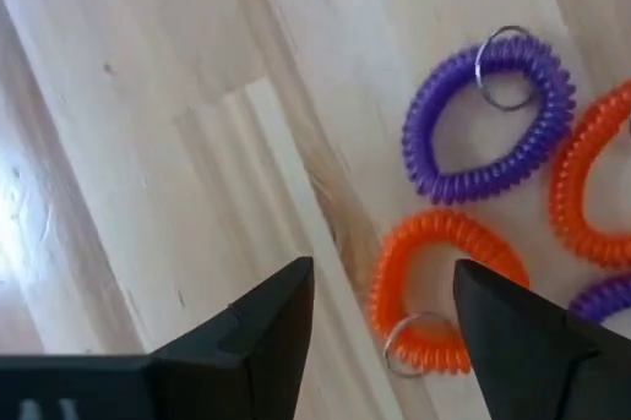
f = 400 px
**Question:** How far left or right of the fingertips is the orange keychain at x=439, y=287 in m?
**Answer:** 0.018 right

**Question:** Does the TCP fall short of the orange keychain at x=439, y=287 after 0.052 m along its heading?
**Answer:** No

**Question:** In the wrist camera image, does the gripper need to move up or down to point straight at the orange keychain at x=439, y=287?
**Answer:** down

